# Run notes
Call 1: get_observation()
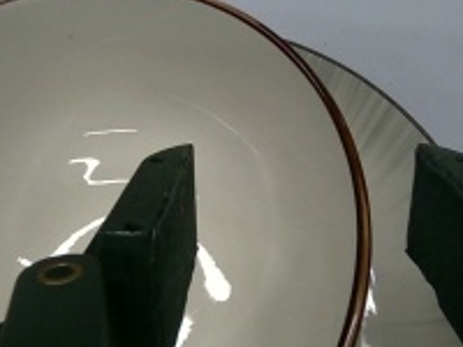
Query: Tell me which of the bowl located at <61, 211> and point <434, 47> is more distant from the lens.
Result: Probably point <434, 47>.
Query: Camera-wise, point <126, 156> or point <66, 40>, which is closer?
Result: Point <66, 40> is closest.
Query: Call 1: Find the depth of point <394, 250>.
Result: Point <394, 250> sits about 143 millimeters away.
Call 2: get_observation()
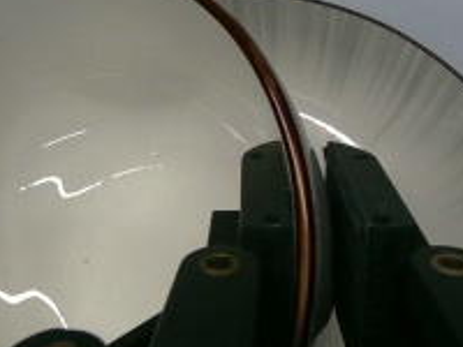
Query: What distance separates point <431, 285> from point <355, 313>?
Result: About 15 millimeters, straight-line.
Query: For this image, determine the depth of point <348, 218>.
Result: Estimated at 80 millimeters.
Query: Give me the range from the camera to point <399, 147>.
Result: I'd estimate 143 millimeters.
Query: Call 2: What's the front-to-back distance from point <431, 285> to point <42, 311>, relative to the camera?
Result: About 111 millimeters.
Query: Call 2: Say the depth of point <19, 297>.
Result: Looks like 173 millimeters.
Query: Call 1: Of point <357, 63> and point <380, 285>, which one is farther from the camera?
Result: That would be point <357, 63>.
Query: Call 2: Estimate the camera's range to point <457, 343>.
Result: Maybe 55 millimeters.
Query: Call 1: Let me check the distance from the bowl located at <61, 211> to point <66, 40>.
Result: I get 52 millimeters.
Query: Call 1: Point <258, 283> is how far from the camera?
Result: Its depth is about 140 millimeters.
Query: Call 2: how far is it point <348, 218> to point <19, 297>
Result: The distance is about 133 millimeters.
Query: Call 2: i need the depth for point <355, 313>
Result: Looks like 76 millimeters.
